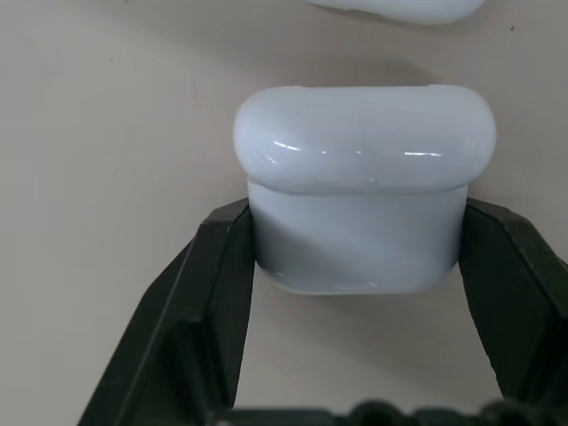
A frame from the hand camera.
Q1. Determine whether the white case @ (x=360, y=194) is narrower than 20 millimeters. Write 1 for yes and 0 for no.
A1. 0

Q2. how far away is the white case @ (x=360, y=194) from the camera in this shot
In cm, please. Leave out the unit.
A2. 7.5

